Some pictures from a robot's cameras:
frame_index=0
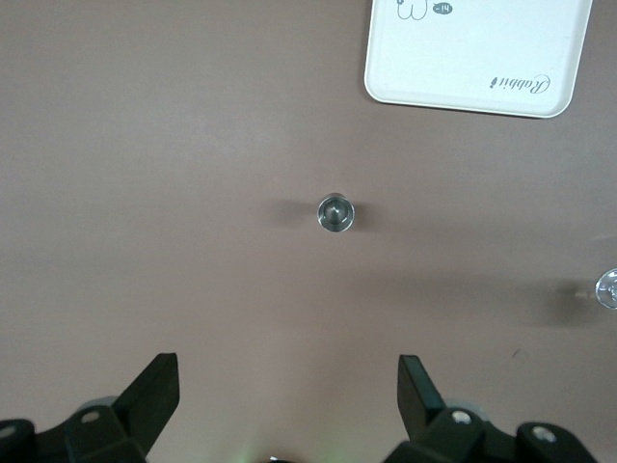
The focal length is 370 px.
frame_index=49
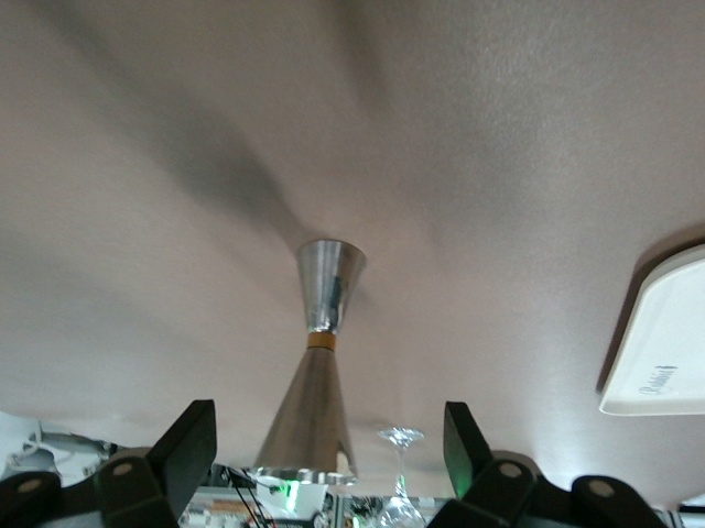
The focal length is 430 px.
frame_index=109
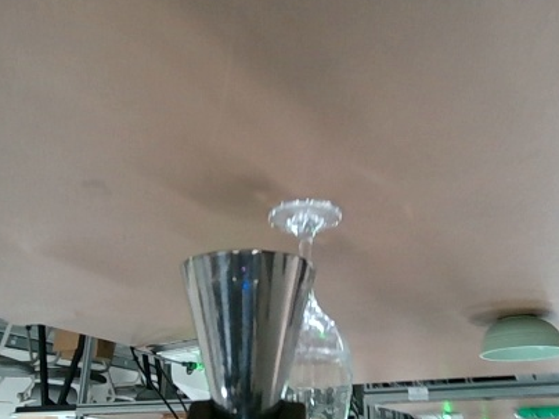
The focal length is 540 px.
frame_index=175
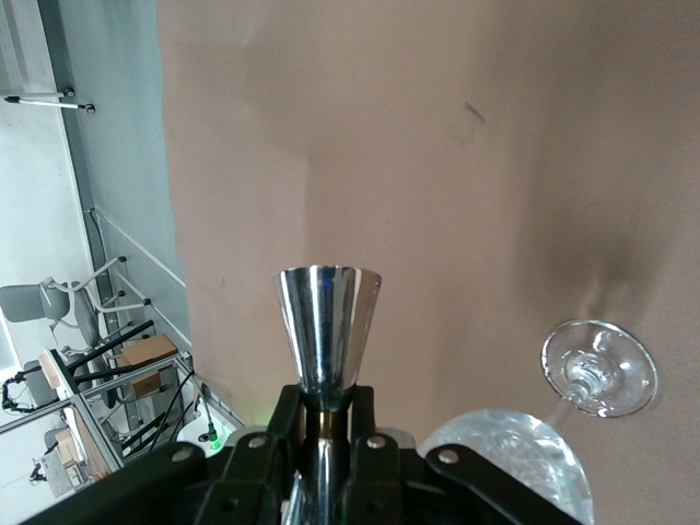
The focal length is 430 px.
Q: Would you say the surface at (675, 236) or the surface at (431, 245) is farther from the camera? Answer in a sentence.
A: Between the surface at (675, 236) and the surface at (431, 245), the one lying at greater depth is the surface at (431, 245).
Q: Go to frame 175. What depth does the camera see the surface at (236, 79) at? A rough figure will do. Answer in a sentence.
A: Along the camera's viewing axis, the surface at (236, 79) is 47 centimetres out.
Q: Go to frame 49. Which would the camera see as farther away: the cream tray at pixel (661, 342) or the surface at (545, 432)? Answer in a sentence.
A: Of the cream tray at pixel (661, 342) and the surface at (545, 432), the one with the larger depth is the surface at (545, 432).
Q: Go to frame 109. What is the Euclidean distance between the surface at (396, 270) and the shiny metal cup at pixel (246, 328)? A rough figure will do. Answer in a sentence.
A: Taking depth into account, the surface at (396, 270) and the shiny metal cup at pixel (246, 328) are 53 centimetres apart.
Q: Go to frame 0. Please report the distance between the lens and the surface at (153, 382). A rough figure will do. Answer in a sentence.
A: Measured from the camera, the surface at (153, 382) is 13 centimetres away.
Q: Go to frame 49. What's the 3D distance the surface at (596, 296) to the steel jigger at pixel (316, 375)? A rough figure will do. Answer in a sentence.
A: The vector from the surface at (596, 296) to the steel jigger at pixel (316, 375) has a length of 18 centimetres.
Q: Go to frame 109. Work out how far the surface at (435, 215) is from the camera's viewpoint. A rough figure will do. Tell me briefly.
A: The scene depth at the surface at (435, 215) is 50 centimetres.
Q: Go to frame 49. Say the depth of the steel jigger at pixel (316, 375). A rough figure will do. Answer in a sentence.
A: Measured from the camera, the steel jigger at pixel (316, 375) is 20 centimetres away.
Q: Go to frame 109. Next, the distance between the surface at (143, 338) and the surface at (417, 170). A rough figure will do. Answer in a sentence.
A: The 3D distance between the surface at (143, 338) and the surface at (417, 170) comes to 77 centimetres.
